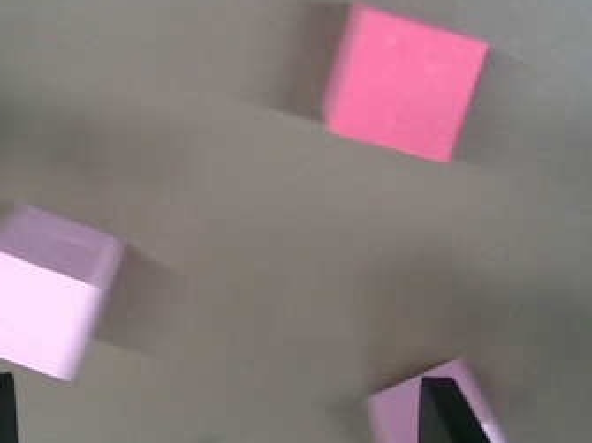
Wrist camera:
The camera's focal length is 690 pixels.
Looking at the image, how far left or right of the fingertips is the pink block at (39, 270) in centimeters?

Left: 10.1 centimeters.

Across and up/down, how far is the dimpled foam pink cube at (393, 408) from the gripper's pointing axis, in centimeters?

Right: 9.0 centimeters, then down: 11.2 centimeters.

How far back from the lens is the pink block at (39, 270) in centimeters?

34.5 centimeters.

